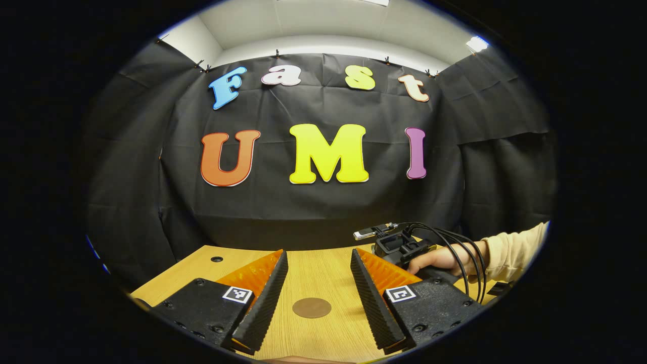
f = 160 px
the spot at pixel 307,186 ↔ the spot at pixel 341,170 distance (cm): 17
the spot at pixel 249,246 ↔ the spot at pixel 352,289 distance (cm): 48
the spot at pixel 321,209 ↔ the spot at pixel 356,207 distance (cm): 15
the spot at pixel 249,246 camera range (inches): 24
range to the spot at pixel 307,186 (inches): 26
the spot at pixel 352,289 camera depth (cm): 36
